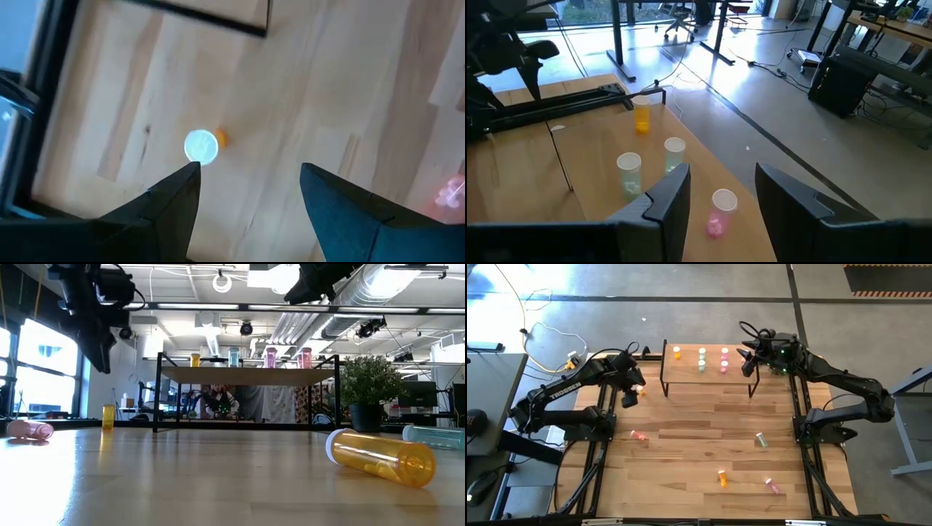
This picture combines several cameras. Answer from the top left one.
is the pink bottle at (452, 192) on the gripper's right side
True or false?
True
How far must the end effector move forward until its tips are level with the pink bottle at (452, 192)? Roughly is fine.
~0.10 m
